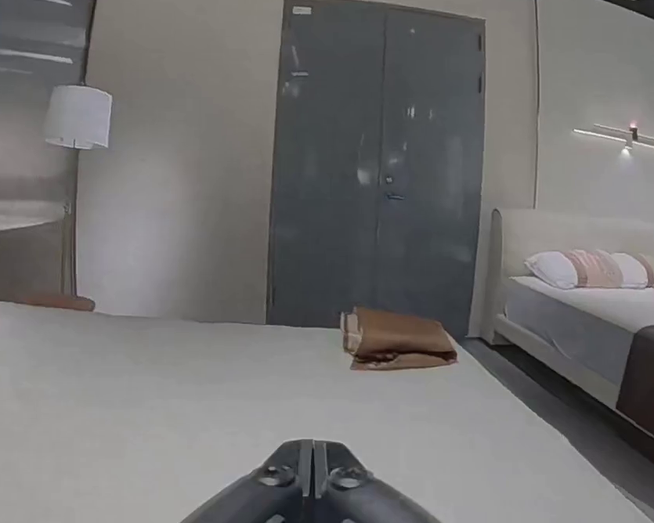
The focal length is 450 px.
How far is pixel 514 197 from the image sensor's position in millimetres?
3014

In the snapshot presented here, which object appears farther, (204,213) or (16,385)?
(204,213)

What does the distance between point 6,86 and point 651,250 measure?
4.420 meters

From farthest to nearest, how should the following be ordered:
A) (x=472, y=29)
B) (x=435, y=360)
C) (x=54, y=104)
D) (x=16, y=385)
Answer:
(x=472, y=29), (x=54, y=104), (x=435, y=360), (x=16, y=385)

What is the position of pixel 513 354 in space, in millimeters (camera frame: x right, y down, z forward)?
(1242, 623, 2772)

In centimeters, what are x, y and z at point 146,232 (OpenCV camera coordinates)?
(-120.9, -18.8, 283.1)

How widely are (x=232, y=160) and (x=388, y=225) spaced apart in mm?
1132

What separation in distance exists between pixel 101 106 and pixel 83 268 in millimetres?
1256

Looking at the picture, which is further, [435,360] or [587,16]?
[587,16]

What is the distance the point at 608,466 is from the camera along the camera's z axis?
1.394 metres

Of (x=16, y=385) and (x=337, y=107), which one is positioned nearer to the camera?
(x=16, y=385)

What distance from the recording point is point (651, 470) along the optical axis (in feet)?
4.269

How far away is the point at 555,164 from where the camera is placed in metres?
2.993

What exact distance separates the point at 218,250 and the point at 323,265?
27.67 inches

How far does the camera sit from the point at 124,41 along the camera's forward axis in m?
2.661

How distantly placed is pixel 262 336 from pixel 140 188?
1.993 m

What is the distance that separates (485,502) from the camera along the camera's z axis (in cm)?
53.9

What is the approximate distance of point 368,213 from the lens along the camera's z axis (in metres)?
2.961

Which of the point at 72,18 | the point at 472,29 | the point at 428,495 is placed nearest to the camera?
the point at 428,495

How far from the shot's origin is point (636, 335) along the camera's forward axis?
1.524 meters

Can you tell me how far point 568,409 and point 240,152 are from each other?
244.7 centimetres

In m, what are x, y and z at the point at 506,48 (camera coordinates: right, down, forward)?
(1.318, -1.557, 2.856)

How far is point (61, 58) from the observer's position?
2.329 metres
